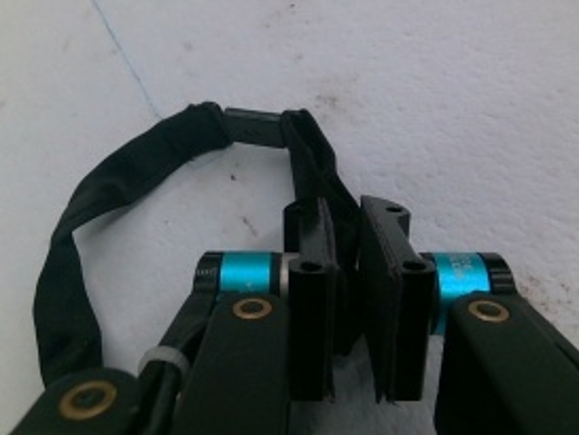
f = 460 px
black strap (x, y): (113, 177)
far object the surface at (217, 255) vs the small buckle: The small buckle
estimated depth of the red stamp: No red stamp in view
